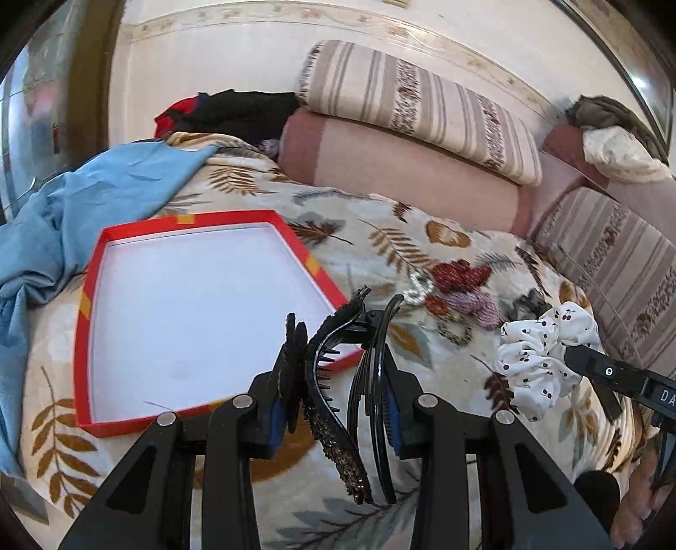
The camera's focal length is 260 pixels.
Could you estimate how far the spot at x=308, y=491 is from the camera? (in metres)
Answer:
0.136 metres.
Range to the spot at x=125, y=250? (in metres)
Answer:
0.251 metres.
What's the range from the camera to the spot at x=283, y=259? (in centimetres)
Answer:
33.0 centimetres.
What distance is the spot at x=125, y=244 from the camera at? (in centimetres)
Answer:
25.8 centimetres.
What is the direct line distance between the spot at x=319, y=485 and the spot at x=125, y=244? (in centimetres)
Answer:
34.8 centimetres.
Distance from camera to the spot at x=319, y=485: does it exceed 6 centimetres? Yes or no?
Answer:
Yes.
